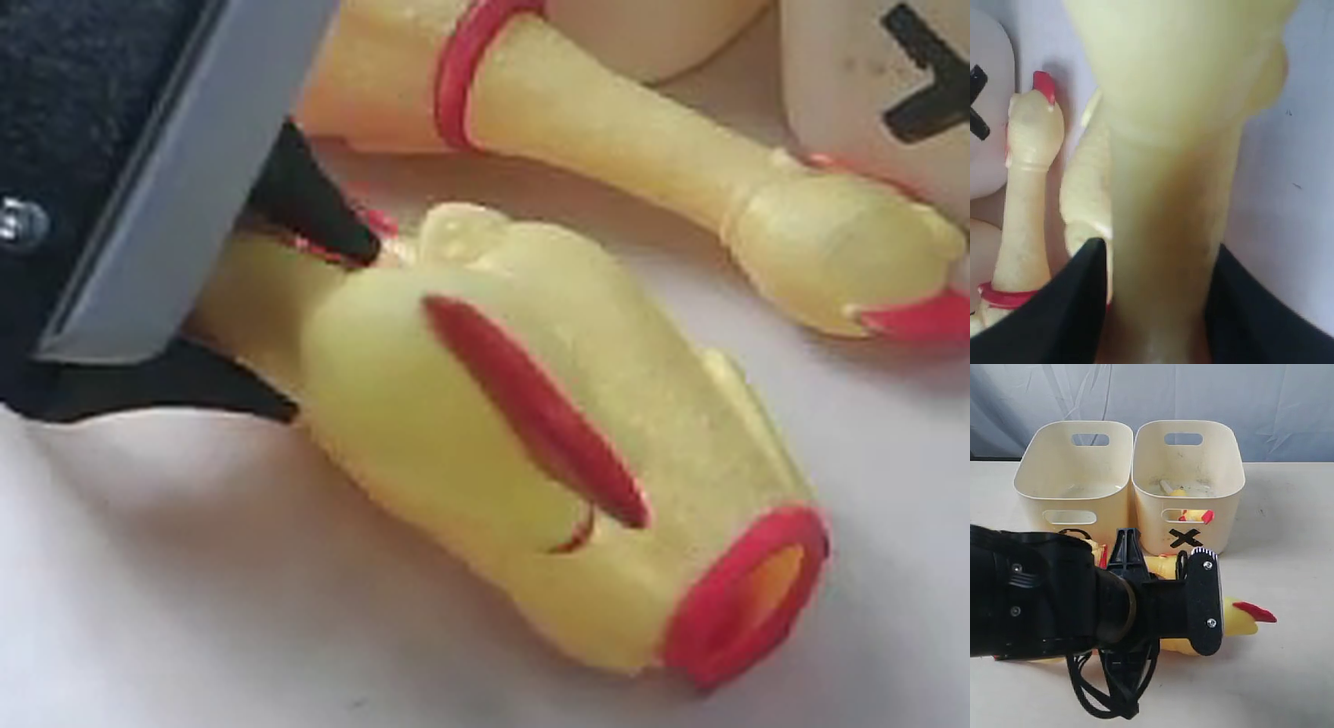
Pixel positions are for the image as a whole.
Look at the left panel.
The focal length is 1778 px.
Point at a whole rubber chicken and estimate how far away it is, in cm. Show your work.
Location: (580, 454)
Edge pixels: (430, 534), (639, 283)
Apparent size = sqrt((639 - 430)^2 + (534 - 283)^2) = 327 px
Physical size: about 7.7 cm
Distance = focal length * physical size / apparent size = 1778 * 7.7 / 327 = 41.9 cm
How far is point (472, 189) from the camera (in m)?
0.550
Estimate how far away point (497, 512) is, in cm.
40.1
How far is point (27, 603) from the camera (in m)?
0.481
